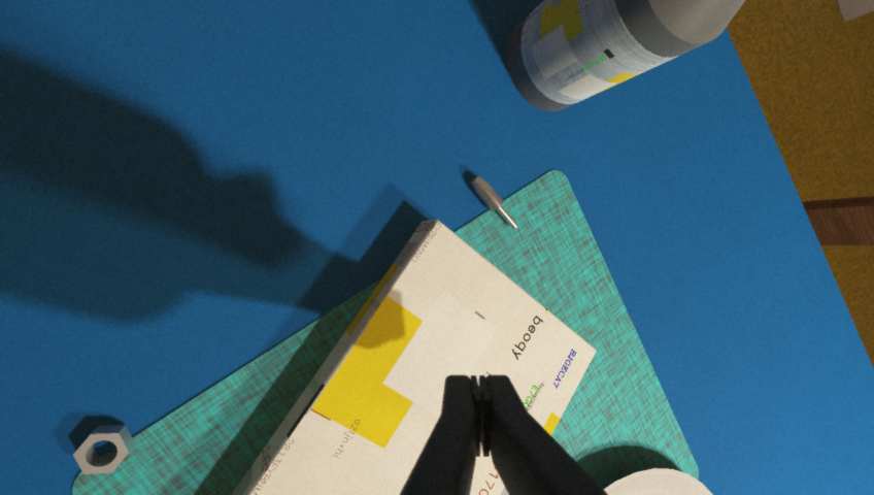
Q: Which is nearer the gripper, the plug or the nut?
A: the plug
Q: Work out where to send the fingers, relative to themselves, to reach the bottle.
A: right: 6.2 cm, up: 14.8 cm, forward: 5.3 cm
Q: State the up/down offset of pixel (3, 89) from the gripper's pointing line in the gripper's frame.
A: up: 12.0 cm
Q: Distance of the box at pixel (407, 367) from the gripper fingertips?
A: approximately 5.2 cm
Q: What left-right shift would put the TCP in line with pixel (658, 170)?
A: right: 14.7 cm
Q: Which way should you move, and how far in each direction, so you point directly at pixel (31, 368)?
A: left: 17.9 cm, up: 1.0 cm
